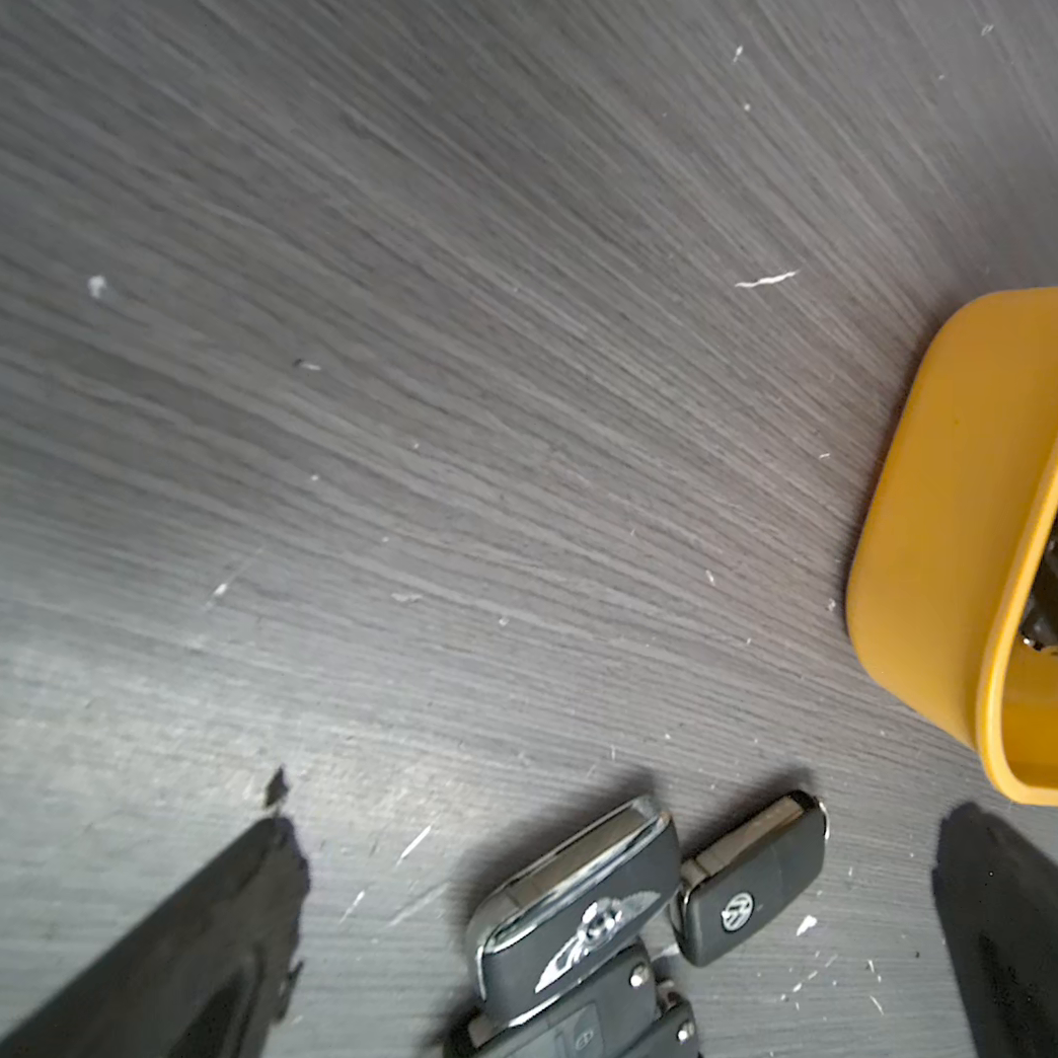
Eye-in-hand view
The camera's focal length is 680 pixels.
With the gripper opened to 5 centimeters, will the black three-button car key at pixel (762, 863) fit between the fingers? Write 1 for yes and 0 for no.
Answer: 1
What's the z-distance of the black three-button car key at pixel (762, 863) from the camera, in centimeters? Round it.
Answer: Around 23 centimeters.
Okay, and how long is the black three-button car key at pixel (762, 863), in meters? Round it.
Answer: Around 0.07 meters.
